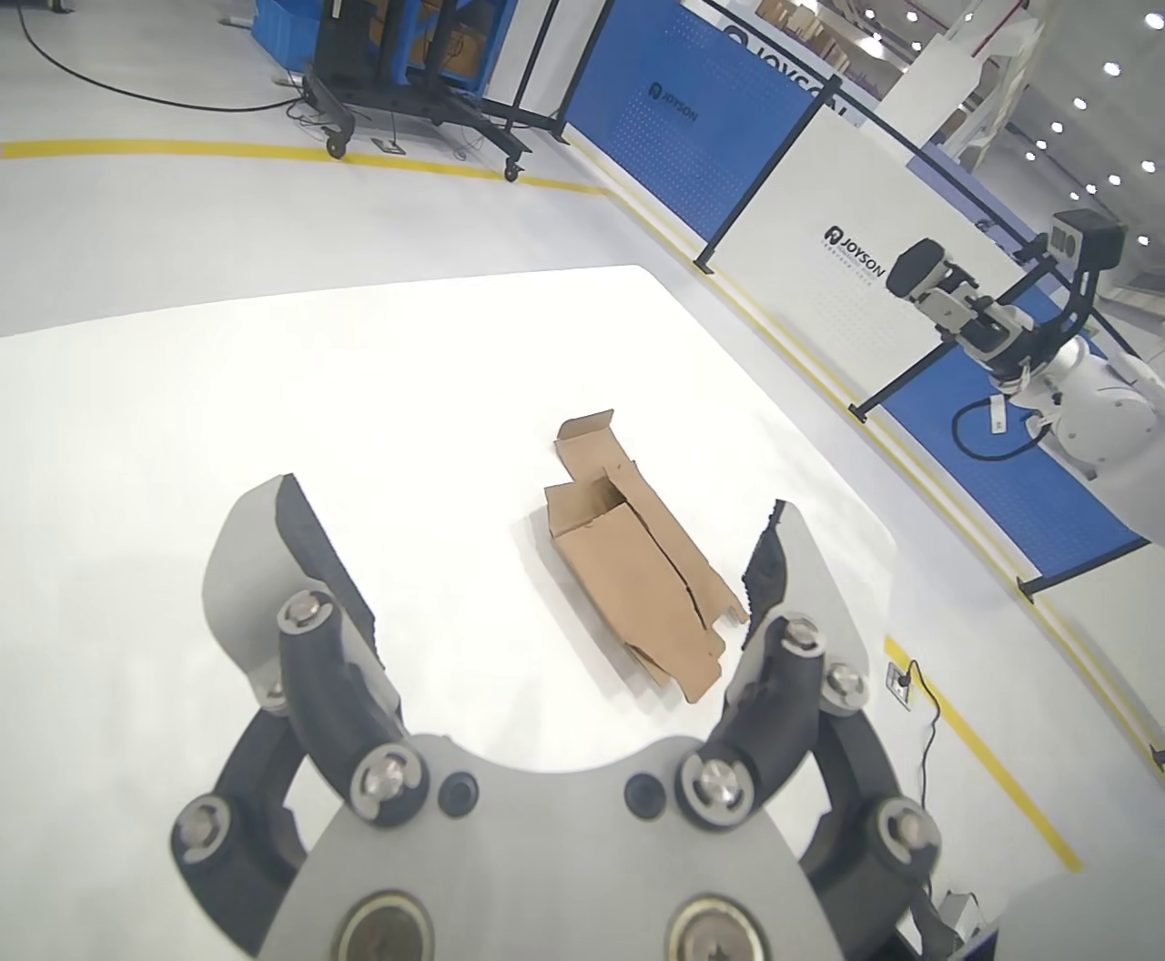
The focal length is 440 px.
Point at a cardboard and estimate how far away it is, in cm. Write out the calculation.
Position in the image: (641, 569)
Endpoints: (557, 438), (717, 678)
Span in pixels = sqrt((717 - 557)^2 + (678 - 438)^2) = 288 px
Physical span: about 22.3 cm
Distance = focal length * physical span / span in pixels = 440 * 22.3 / 288 = 34.1 cm
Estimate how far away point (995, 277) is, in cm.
198.5
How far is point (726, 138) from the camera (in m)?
2.483
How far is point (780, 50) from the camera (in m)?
2.209
